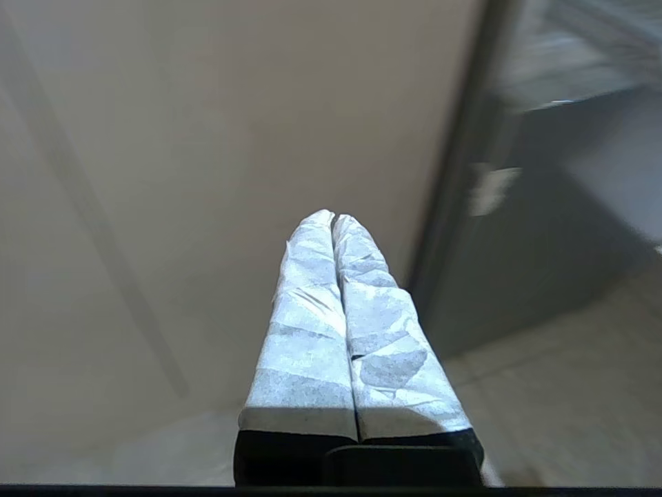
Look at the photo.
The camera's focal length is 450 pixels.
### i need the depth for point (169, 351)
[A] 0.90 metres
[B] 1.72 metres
[A] 0.90 metres

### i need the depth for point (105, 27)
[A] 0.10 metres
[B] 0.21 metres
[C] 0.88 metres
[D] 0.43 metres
[D] 0.43 metres

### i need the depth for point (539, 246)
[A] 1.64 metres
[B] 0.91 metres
[B] 0.91 metres

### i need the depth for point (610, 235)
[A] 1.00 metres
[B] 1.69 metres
[A] 1.00 metres

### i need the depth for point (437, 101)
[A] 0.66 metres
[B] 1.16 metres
[A] 0.66 metres

